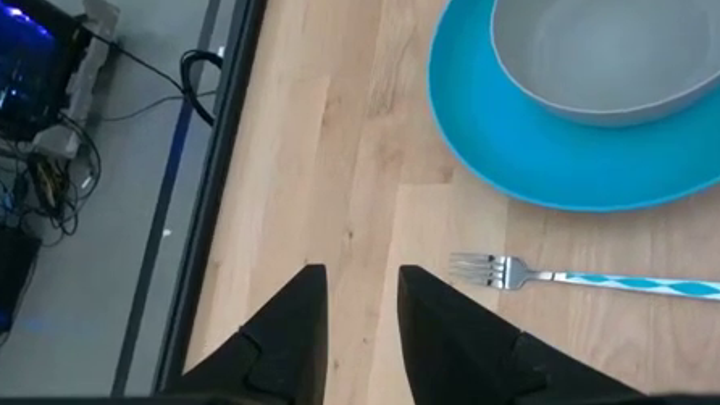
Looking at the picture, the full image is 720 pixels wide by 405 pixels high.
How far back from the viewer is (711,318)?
32.4 centimetres

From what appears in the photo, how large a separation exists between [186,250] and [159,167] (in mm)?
1564

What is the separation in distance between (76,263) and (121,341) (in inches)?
18.64

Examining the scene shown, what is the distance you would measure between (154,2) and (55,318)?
1.459 meters

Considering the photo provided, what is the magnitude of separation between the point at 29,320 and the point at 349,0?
7.527ft

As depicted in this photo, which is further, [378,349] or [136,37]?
[136,37]

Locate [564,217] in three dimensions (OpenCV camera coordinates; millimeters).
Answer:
(143, 10, 381)

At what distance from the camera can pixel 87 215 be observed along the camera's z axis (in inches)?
83.84

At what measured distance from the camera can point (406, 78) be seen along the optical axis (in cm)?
48.1

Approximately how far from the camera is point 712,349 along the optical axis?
1.050 ft

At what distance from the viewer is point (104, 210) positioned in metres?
2.079

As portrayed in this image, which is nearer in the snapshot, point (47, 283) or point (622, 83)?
point (622, 83)

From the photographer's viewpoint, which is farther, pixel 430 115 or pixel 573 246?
pixel 430 115

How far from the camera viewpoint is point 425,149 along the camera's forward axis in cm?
45.2

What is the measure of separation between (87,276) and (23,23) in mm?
1063

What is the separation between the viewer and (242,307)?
49.9 cm

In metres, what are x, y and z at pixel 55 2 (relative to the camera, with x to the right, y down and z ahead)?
(-1.729, -1.139, 2.813)

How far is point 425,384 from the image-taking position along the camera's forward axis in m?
0.089

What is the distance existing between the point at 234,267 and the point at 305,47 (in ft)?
0.797

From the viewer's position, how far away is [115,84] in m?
2.277

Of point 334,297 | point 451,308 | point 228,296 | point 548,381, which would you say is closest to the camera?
point 548,381

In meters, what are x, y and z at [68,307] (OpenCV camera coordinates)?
(-1.202, 0.433, 2.053)

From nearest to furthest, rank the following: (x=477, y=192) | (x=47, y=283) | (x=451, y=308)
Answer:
1. (x=451, y=308)
2. (x=477, y=192)
3. (x=47, y=283)
